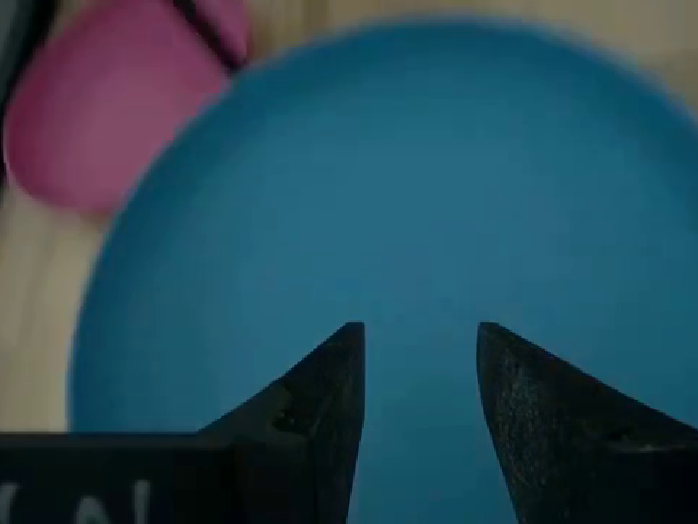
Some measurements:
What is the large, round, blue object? A blue plate
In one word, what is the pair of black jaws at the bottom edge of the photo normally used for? Gripping
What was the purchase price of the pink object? The photo cannot show that.
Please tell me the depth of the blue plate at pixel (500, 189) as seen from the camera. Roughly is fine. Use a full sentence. The z-distance from the camera to the blue plate at pixel (500, 189) is 173 mm.
